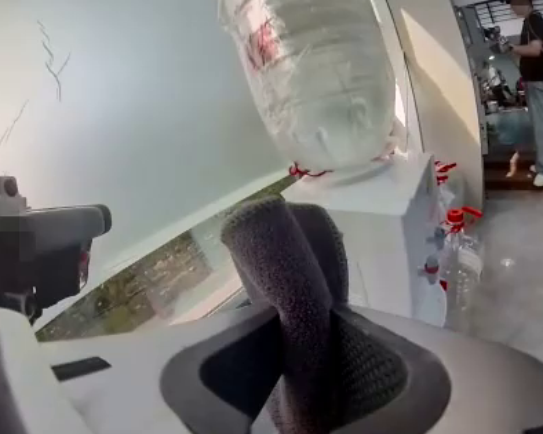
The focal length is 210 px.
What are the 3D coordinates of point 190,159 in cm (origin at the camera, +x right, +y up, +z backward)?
(-30.0, 20.8, -74.7)

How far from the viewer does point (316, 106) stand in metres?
0.271

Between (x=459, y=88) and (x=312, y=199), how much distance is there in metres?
1.479

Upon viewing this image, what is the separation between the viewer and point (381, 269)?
0.281 metres

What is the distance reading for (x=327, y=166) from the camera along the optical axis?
1.130ft

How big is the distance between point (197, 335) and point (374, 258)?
0.275 metres

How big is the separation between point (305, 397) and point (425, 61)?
1.737 metres

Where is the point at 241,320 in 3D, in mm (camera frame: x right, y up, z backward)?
(-13, -42, -82)

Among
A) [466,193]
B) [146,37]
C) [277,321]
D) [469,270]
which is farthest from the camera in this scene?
[466,193]

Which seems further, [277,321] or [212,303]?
[212,303]

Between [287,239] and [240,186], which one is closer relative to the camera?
[287,239]

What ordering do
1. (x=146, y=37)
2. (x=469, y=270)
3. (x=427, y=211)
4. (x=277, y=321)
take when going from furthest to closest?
(x=469, y=270) → (x=146, y=37) → (x=427, y=211) → (x=277, y=321)

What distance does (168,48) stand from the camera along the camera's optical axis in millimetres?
633

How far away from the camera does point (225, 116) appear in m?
0.805

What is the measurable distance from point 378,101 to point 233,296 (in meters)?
0.856

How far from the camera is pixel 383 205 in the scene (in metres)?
0.243

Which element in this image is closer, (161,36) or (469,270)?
(161,36)

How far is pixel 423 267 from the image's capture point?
305 mm

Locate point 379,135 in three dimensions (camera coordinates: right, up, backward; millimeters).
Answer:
(159, 122, -271)

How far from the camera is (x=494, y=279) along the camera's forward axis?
2.466 ft

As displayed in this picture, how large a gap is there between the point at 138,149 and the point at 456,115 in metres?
1.762

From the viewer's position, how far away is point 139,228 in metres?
0.663

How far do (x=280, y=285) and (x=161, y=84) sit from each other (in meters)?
0.849
